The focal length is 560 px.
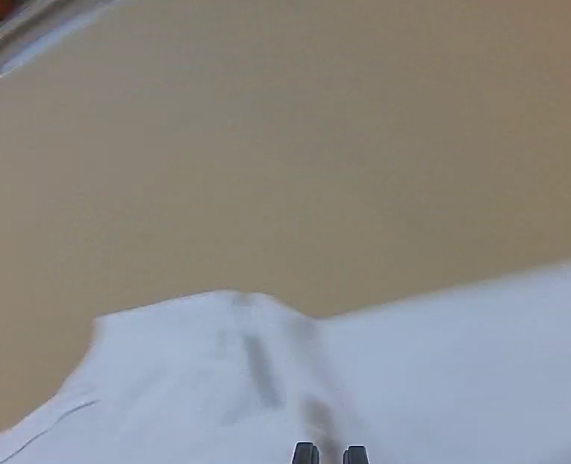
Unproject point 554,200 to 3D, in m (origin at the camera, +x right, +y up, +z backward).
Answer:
(0.158, 0.023, -0.307)

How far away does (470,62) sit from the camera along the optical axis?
459 mm

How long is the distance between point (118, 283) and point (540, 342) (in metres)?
0.291

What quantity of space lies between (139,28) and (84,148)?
0.418 meters

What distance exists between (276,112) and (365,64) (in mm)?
98

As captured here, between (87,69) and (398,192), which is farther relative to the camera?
(87,69)

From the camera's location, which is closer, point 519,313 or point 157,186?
point 519,313

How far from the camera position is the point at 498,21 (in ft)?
1.662

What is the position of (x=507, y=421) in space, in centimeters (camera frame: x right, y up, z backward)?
(9.3, -7.8, -21.2)

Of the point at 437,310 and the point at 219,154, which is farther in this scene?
the point at 219,154

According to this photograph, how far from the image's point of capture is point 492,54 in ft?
1.504

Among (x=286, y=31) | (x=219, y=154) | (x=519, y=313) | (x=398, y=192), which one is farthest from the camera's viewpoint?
(x=286, y=31)

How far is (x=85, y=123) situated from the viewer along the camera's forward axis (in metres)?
0.688

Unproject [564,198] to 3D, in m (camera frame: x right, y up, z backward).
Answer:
(0.164, 0.025, -0.305)

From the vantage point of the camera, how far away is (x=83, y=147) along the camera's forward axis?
62.9 cm

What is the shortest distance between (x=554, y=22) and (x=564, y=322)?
1.211 ft

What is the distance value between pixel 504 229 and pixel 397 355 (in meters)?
0.103

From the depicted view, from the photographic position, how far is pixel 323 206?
1.230ft

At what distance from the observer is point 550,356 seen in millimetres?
228

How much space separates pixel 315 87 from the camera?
513 mm

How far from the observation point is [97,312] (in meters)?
0.383

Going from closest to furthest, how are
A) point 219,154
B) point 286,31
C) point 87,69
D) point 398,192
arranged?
point 398,192 < point 219,154 < point 286,31 < point 87,69
